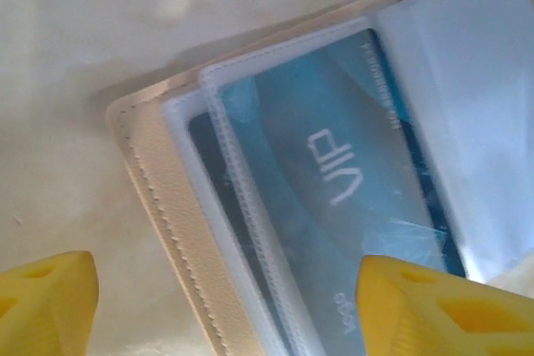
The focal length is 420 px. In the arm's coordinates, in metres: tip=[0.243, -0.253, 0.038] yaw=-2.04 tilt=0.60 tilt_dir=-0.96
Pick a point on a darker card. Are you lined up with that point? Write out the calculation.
Darker card: pixel (207, 142)
Spot straight below the gripper: (198, 249)
Gap right in the picture ~ 0.000 m
Gap up in the picture ~ 0.029 m
Picture right, in the arm's axes = (cos(yaw), sin(yaw)) = (cos(-2.04), sin(-2.04)) = (-0.452, -0.892)
Picture up, in the arm's axes = (-sin(yaw), cos(yaw)) = (0.892, -0.452)
Move = gap right * picture right + gap up * picture up = 0.000 * (-0.452, -0.892) + 0.029 * (0.892, -0.452) = (0.026, -0.013) m
New position = tip + move = (0.243, -0.253) + (0.026, -0.013) = (0.269, -0.266) m
Distance to move = sqrt(0.026**2 + (-0.013)**2) = 0.029 m
Lined up (within 0.02 m)? 0.029 >= 0.02, so no
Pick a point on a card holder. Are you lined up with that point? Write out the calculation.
Card holder: pixel (151, 184)
Spot straight below the gripper: (198, 249)
Gap right in the picture ~ -0.014 m
Gap up in the picture ~ 0.018 m
Picture right, in the arm's axes = (cos(yaw), sin(yaw)) = (cos(-2.04), sin(-2.04)) = (-0.452, -0.892)
Picture up, in the arm's axes = (-sin(yaw), cos(yaw)) = (0.892, -0.452)
Move = gap right * picture right + gap up * picture up = -0.014 * (-0.452, -0.892) + 0.018 * (0.892, -0.452) = (0.022, 0.004) m
New position = tip + move = (0.243, -0.253) + (0.022, 0.004) = (0.265, -0.249) m
Distance to move = sqrt(0.022**2 + 0.004**2) = 0.022 m
Lined up (within 0.02 m)? 0.022 >= 0.02, so no
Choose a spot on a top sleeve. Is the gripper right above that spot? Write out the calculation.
Top sleeve: pixel (485, 65)
Spot straight below the gripper: (198, 249)
Gap right in the picture ~ 0.099 m
Gap up in the picture ~ 0.058 m
Picture right, in the arm's axes = (cos(yaw), sin(yaw)) = (cos(-2.04), sin(-2.04)) = (-0.452, -0.892)
Picture up, in the arm's axes = (-sin(yaw), cos(yaw)) = (0.892, -0.452)
Move = gap right * picture right + gap up * picture up = 0.099 * (-0.452, -0.892) + 0.058 * (0.892, -0.452) = (0.007, -0.115) m
New position = tip + move = (0.243, -0.253) + (0.007, -0.115) = (0.250, -0.368) m
Distance to move = sqrt(0.007**2 + (-0.115)**2) = 0.115 m
Lined up (within 0.02 m)? 0.115 >= 0.02, so no
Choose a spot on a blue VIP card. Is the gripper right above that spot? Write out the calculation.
Blue VIP card: pixel (336, 172)
Spot straight below the gripper: (198, 249)
Gap right in the picture ~ 0.037 m
Gap up in the picture ~ 0.021 m
Picture right, in the arm's axes = (cos(yaw), sin(yaw)) = (cos(-2.04), sin(-2.04)) = (-0.452, -0.892)
Picture up, in the arm's axes = (-sin(yaw), cos(yaw)) = (0.892, -0.452)
Move = gap right * picture right + gap up * picture up = 0.037 * (-0.452, -0.892) + 0.021 * (0.892, -0.452) = (0.002, -0.042) m
New position = tip + move = (0.243, -0.253) + (0.002, -0.042) = (0.245, -0.295) m
Distance to move = sqrt(0.002**2 + (-0.042)**2) = 0.042 m
Lined up (within 0.02 m)? 0.042 >= 0.02, so no
